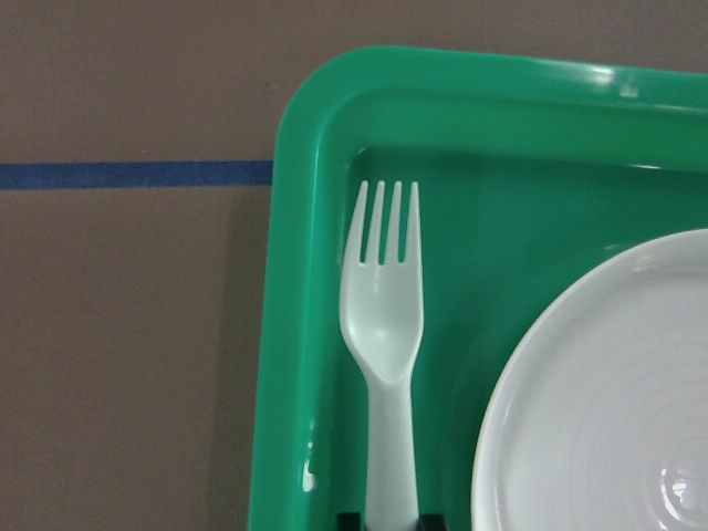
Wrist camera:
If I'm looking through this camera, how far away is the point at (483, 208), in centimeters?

19.5 centimeters

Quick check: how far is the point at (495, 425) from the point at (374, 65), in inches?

5.0 inches

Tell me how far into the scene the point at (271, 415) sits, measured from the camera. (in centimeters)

15.6 centimeters

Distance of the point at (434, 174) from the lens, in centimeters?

19.4 centimeters

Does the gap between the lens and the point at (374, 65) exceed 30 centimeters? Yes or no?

No

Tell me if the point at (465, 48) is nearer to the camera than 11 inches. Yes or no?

Yes

